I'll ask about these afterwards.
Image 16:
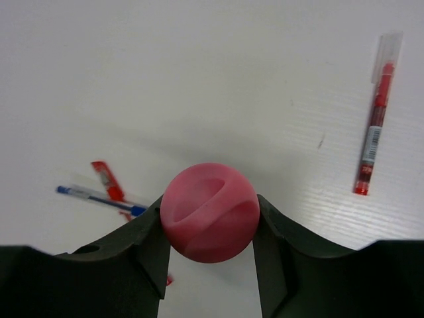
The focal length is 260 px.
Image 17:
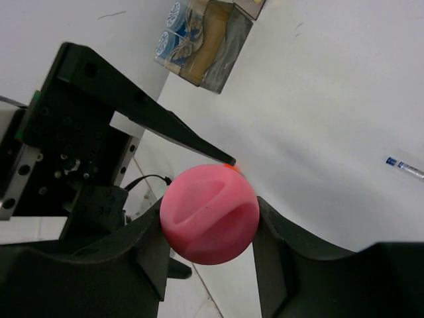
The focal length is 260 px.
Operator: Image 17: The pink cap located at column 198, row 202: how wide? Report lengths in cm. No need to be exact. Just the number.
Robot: 4
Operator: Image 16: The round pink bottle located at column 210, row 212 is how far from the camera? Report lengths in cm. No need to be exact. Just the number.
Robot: 10
